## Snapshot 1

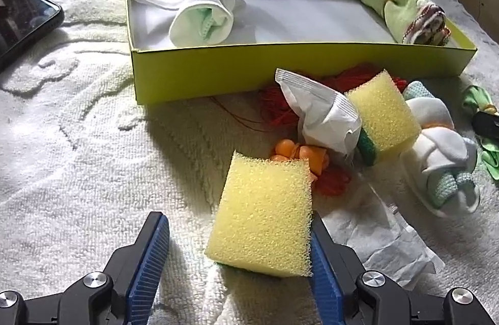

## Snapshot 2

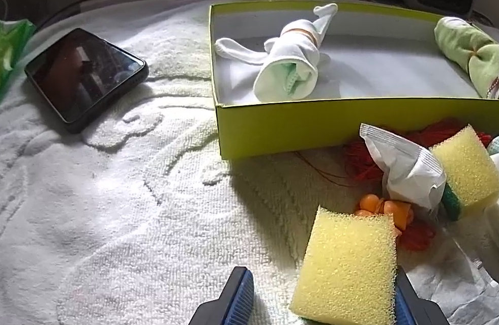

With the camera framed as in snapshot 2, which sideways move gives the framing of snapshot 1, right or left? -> Right
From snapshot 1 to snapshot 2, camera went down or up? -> Up
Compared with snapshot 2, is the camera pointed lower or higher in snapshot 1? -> Lower
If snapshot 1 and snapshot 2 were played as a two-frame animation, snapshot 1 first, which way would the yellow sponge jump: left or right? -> Right
